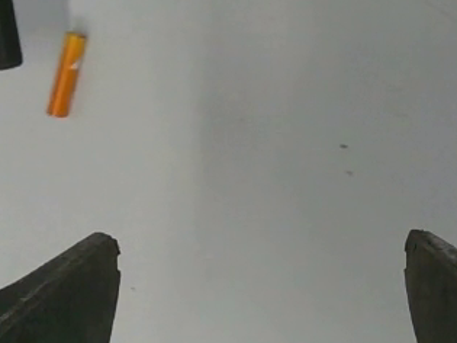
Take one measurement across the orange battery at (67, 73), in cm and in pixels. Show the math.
True size ≈ 4.3 cm
Edges: (56, 117), (77, 34)
Apparent size = √((77 - 56)² + (117 - 34)²) = 86 px
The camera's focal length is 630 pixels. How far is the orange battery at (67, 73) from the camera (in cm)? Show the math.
Depth = focal length × true size / apparent size = 630 × 4.3 / 86 = 31.5 cm
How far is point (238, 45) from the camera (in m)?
0.277
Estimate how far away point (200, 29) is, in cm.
28.4
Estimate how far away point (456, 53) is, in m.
0.236
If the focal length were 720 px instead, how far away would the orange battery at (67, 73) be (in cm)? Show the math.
Depth = focal length × true size / apparent size = 720 × 4.3 / 86 = 36.0 cm
